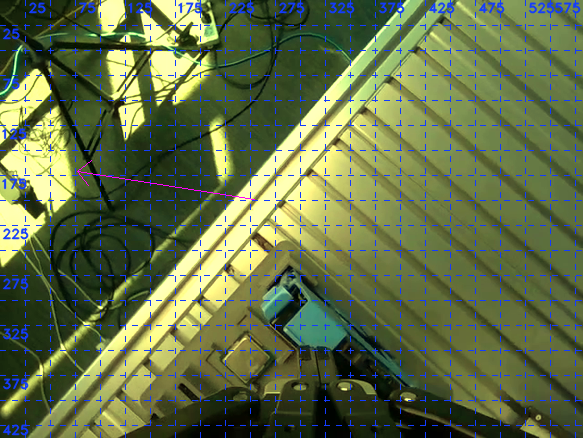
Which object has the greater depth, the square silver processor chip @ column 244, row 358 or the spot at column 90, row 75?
the spot at column 90, row 75
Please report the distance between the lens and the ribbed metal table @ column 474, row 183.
34.6 centimeters
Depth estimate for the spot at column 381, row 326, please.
33.9 centimeters
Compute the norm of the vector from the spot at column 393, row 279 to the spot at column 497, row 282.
10.1 centimeters
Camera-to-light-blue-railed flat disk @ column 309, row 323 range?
18.4 centimeters
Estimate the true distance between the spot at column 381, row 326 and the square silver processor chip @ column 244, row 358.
13.0 centimeters
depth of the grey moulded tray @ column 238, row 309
33.2 centimeters
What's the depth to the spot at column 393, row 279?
34.3 centimeters
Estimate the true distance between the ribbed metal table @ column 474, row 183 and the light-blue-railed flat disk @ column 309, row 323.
25.0 centimeters
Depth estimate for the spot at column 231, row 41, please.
120.9 centimeters
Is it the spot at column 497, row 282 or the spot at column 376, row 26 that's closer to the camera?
the spot at column 497, row 282
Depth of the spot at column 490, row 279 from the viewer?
34.3 centimeters
